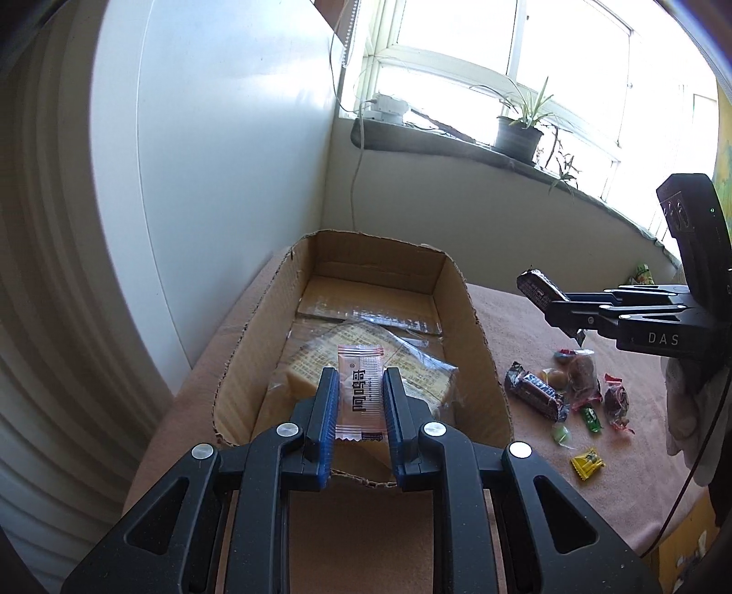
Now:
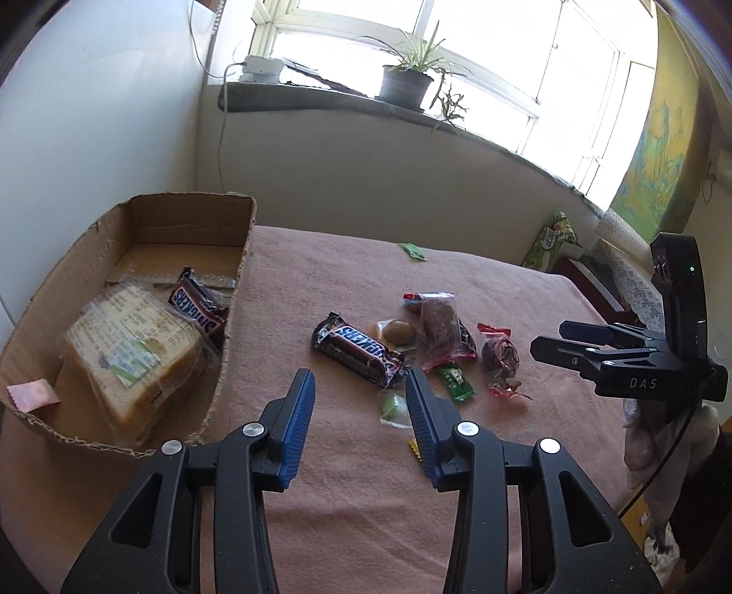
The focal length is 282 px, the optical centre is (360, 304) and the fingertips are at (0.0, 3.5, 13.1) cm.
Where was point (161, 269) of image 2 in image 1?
[359, 308]
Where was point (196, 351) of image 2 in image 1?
[451, 390]
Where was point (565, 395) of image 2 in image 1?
[653, 432]
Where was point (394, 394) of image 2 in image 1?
[563, 426]
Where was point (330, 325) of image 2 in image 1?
[516, 372]
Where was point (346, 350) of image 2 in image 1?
[534, 393]
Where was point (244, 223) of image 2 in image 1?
[435, 274]
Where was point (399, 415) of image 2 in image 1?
[568, 441]
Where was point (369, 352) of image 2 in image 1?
[548, 394]
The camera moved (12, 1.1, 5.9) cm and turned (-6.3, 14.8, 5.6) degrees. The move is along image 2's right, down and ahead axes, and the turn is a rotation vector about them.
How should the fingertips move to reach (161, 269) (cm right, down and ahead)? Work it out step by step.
In image 1: (359, 308)
Lens distortion: too large to triangulate
Depth by eye ≈ 22.9 cm
Right of the camera ≈ -19.9 cm
Down from the camera ≈ -3.4 cm
Offset = (right, down, depth) − fingertips = (-19.9, -3.4, 22.9) − (0.0, 3.5, 13.1) = (-19.9, -6.9, 9.8) cm
Would closing now pinch that exact spot? no
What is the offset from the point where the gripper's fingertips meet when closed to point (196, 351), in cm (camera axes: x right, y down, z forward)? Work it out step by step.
In image 1: (451, 390)
Lens distortion: too large to triangulate
Depth by eye ≈ 15.0 cm
Right of the camera ≈ -10.1 cm
Down from the camera ≈ 2.9 cm
Offset = (right, down, depth) − fingertips = (-10.1, 2.9, 15.0) − (0.0, 3.5, 13.1) = (-10.1, -0.6, 1.9) cm
Would closing now pinch that exact spot? no
